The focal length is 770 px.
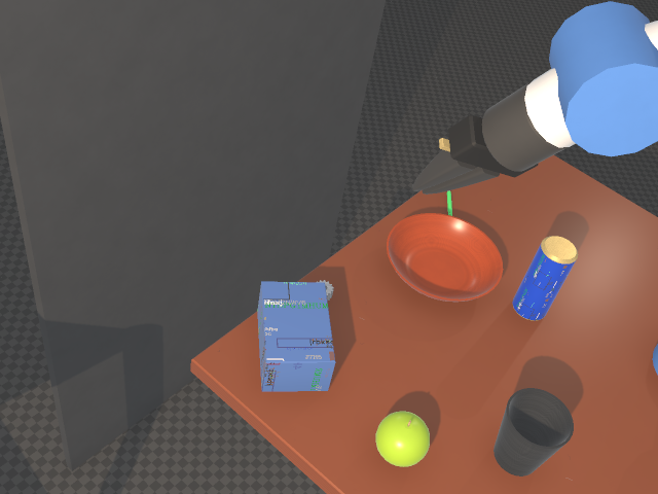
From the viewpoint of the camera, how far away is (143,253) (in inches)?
55.11

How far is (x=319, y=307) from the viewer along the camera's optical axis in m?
1.011

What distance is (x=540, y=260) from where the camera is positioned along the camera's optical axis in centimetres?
106.4

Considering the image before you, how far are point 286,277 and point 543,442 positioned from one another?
1.064 metres

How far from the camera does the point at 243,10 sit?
1.226 meters

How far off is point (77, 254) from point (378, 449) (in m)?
0.621

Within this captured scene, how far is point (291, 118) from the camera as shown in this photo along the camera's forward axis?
5.006 feet

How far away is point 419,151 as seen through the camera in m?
2.626

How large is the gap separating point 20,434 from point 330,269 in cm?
95.5

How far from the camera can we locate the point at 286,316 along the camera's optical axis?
0.992m

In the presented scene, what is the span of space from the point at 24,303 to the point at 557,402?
145.8 cm

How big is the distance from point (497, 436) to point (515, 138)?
0.413 meters

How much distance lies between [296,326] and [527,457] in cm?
32.4

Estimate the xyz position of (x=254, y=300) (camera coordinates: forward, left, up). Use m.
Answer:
(1.874, 0.181, -0.129)

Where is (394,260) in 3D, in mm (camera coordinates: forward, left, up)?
(1149, -98, -21)

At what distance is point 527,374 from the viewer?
42.05 inches

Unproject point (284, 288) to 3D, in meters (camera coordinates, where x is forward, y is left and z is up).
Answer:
(1.024, 0.060, -0.055)

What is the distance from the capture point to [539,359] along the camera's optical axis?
1.089 meters
